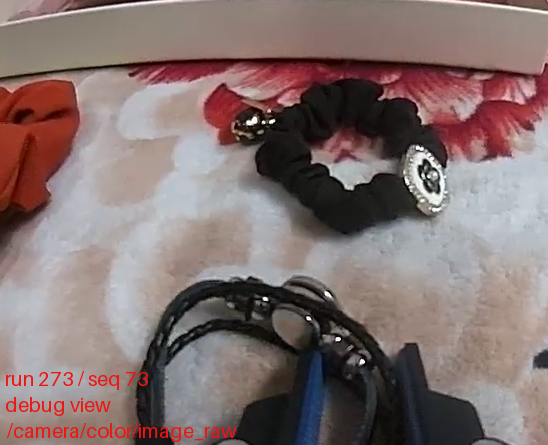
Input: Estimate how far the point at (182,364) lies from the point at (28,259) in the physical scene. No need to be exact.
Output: roughly 8 cm
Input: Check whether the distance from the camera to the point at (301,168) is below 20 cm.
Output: yep
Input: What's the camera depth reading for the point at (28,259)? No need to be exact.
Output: roughly 17 cm
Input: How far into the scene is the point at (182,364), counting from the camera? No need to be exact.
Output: roughly 13 cm
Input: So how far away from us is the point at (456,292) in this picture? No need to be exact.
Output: roughly 13 cm
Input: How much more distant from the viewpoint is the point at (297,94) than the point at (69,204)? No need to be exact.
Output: roughly 3 cm
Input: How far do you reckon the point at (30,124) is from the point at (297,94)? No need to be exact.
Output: roughly 11 cm
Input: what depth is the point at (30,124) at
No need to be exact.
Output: roughly 18 cm
